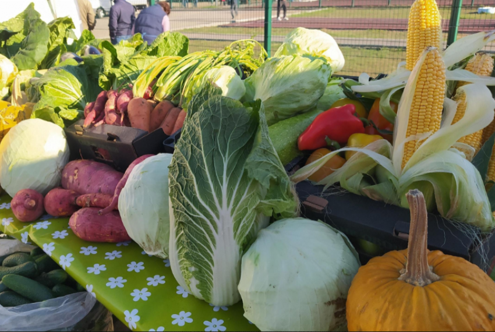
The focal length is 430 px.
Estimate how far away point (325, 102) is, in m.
1.026
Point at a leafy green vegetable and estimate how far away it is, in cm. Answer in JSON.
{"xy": [221, 193], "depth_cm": 62.5}
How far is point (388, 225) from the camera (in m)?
0.639
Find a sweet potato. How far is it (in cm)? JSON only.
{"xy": [90, 177], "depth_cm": 98.0}
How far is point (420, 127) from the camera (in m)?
0.680
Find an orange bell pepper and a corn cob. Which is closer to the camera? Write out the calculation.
Orange bell pepper: pixel (325, 167), depth ≈ 78.4 cm
Corn cob: pixel (426, 102), depth ≈ 67.2 cm
Compare the depths: 67.2 < 78.4
Closer to the camera: corn cob
